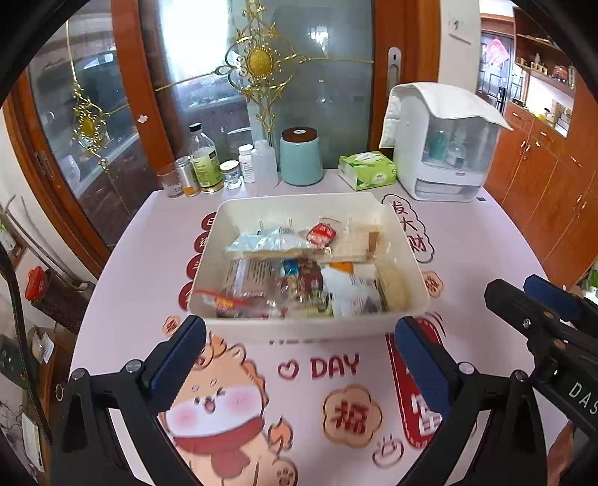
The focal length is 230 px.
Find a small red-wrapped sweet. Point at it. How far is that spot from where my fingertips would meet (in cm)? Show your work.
Where the fingertips would meet: pixel (297, 313), depth: about 13.1 cm
Small red-wrapped sweet: pixel (320, 234), depth: about 39.1 cm
Forward = object depth - fingertip depth = 39.1 - 13.1 = 26.0 cm
Right of the fingertips: about 4.0 cm
Down from the fingertips: about -6.8 cm
Total distance = sqrt(forward^2 + right^2 + down^2) = sqrt(26.0^2 + 4.0^2 + (-6.8)^2) = 27.2 cm
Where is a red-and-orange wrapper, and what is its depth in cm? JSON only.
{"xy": [224, 301], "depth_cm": 29.0}
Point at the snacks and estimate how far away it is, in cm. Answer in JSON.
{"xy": [299, 277], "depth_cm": 35.0}
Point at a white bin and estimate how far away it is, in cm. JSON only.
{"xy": [310, 331], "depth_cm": 28.5}
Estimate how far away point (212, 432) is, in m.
0.231
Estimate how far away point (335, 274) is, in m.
0.329
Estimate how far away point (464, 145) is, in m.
0.401
